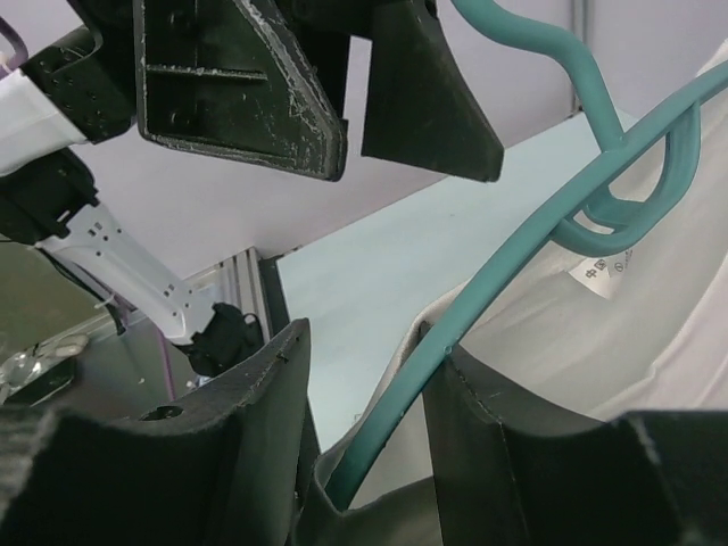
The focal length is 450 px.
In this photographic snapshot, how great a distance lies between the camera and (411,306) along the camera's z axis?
67.5 centimetres

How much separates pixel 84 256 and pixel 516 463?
527 mm

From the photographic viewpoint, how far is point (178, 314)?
0.537 meters

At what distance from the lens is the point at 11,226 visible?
42.2cm

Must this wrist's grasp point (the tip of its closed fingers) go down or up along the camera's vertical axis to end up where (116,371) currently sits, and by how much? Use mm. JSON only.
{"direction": "down", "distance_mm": 156}

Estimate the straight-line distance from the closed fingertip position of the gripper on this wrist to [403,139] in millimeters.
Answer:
83

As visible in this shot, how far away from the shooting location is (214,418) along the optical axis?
6.8 centimetres

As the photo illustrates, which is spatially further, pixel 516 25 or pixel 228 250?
pixel 228 250

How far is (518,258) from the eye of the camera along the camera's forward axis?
110mm

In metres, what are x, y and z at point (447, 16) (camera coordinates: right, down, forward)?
(0.130, -0.431, 0.733)

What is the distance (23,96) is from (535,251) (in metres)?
0.351

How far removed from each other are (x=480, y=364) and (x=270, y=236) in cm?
83.9

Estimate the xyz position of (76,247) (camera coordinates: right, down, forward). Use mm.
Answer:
(-304, -30, 458)

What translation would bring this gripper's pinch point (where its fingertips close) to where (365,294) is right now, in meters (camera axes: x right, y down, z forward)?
(-0.004, 0.013, 0.575)

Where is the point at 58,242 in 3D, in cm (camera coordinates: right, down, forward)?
(-31.5, -3.3, 44.6)

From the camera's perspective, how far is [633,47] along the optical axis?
713 millimetres

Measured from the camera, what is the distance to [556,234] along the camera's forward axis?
0.388ft

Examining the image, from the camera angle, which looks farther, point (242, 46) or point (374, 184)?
point (374, 184)

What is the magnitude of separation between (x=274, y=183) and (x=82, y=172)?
0.401 meters

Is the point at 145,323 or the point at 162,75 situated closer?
the point at 162,75

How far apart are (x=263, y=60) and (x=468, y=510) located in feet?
0.403

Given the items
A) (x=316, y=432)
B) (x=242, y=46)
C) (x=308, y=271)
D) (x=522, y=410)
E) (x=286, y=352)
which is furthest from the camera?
(x=308, y=271)

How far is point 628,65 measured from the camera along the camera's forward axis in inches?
29.20

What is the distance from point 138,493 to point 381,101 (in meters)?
0.178

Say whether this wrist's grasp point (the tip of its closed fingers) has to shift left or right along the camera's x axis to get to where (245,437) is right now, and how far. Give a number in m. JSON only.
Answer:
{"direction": "left", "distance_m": 0.017}

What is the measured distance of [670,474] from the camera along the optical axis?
0.103ft

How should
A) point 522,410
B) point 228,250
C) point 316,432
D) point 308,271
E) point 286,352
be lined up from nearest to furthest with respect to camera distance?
point 522,410, point 286,352, point 316,432, point 308,271, point 228,250
